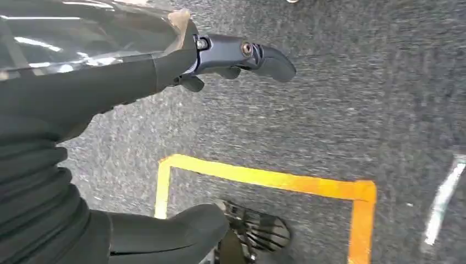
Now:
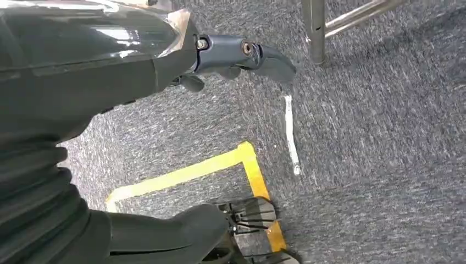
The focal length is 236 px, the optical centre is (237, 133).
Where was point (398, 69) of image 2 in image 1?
out of view
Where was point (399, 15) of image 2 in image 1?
out of view
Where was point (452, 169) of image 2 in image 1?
out of view
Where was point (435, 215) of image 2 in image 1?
out of view
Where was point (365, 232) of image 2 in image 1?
out of view
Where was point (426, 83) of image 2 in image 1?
out of view
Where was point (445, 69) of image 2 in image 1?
out of view
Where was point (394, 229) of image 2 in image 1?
out of view
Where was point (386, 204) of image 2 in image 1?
out of view
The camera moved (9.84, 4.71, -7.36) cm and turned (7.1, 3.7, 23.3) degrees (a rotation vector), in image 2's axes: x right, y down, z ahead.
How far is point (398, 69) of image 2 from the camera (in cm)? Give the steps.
In image 1: out of view, so can't triangulate
Estimated depth: about 52.3 cm
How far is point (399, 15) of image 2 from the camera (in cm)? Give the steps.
In image 1: out of view, so can't triangulate
Estimated depth: about 52.0 cm
